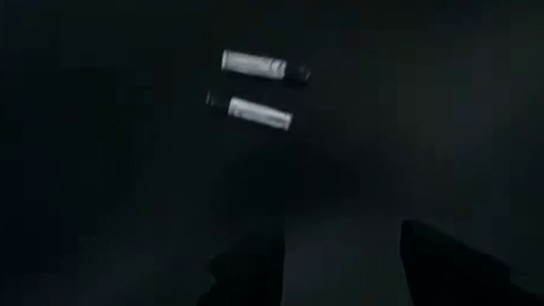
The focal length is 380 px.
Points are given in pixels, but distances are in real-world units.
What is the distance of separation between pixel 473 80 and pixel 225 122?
12.9cm

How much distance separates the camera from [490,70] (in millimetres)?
189

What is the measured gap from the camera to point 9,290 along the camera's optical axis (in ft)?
0.676

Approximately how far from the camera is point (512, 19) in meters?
0.188

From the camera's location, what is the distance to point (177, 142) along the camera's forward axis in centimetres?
19.9

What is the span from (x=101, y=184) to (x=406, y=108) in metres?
0.161

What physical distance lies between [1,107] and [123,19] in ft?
0.250

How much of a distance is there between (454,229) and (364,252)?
0.050m

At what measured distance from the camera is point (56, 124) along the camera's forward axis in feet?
0.665

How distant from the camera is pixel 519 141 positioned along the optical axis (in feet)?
0.618

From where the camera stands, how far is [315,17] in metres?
0.194

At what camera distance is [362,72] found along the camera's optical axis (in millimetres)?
193

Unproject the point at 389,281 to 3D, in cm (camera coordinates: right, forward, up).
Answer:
(6.2, 19.4, -6.8)

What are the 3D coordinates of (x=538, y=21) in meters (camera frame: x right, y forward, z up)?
(0.138, 0.187, 0.068)

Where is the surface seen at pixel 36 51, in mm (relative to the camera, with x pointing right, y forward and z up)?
(-117, 203, 51)

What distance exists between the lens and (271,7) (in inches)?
7.68

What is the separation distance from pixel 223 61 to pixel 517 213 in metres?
0.172
